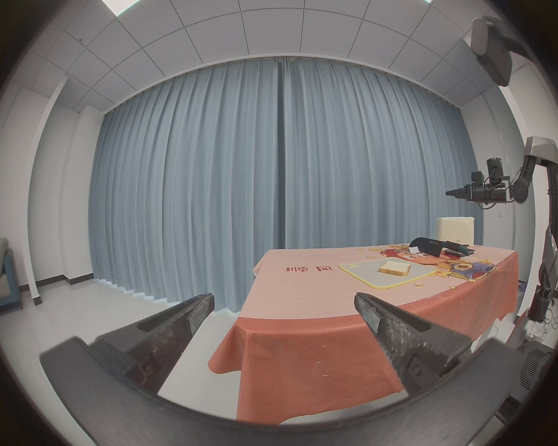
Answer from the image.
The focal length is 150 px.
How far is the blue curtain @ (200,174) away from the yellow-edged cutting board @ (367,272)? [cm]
147.9 centimeters.
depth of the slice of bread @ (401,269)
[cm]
32.4 centimeters.
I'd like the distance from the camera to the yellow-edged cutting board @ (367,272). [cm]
37.3 centimeters.
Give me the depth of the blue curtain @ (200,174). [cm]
129.9 centimeters.
